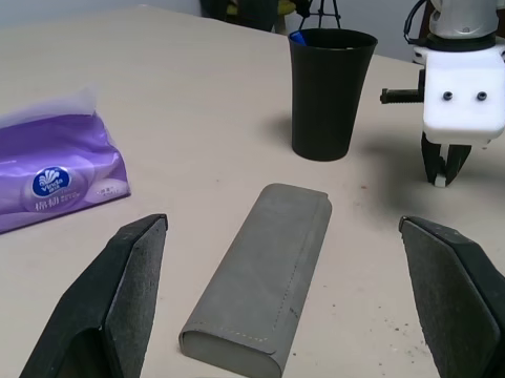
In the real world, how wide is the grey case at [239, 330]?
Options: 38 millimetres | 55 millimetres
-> 55 millimetres
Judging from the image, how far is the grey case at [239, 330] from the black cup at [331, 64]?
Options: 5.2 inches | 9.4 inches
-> 9.4 inches
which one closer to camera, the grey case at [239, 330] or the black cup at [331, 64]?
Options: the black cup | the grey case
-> the grey case
